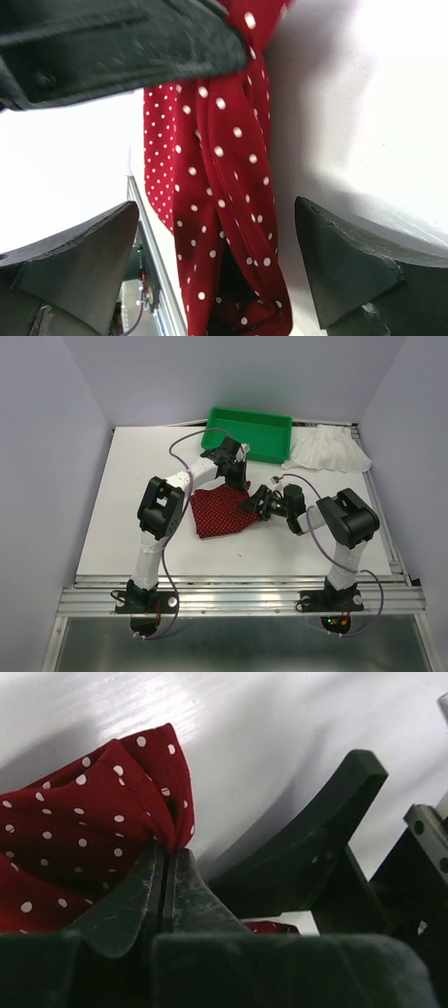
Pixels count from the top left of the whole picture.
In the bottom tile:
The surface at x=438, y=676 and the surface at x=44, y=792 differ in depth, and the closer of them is the surface at x=44, y=792.
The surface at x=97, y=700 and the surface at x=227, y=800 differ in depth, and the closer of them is the surface at x=97, y=700.
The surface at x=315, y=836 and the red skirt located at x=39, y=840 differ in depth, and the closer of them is the red skirt located at x=39, y=840.
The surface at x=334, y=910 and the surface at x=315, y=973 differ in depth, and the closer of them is the surface at x=315, y=973.
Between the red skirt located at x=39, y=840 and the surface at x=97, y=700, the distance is 58 millimeters.
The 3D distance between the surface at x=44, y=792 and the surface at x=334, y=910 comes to 155 millimeters.
